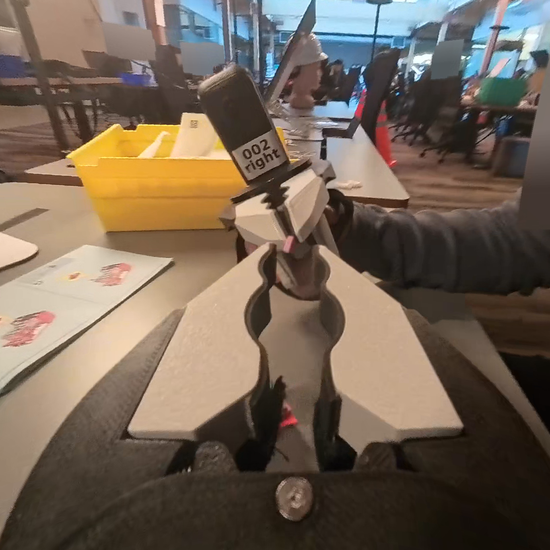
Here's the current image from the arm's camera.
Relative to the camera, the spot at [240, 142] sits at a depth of 26.8 centimetres.
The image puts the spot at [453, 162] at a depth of 403.9 centimetres.
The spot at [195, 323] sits 9.1 centimetres from the camera.
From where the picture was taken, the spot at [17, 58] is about 183.6 centimetres away.
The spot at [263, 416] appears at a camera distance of 7.2 centimetres.
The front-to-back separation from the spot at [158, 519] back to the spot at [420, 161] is 400.7 centimetres.
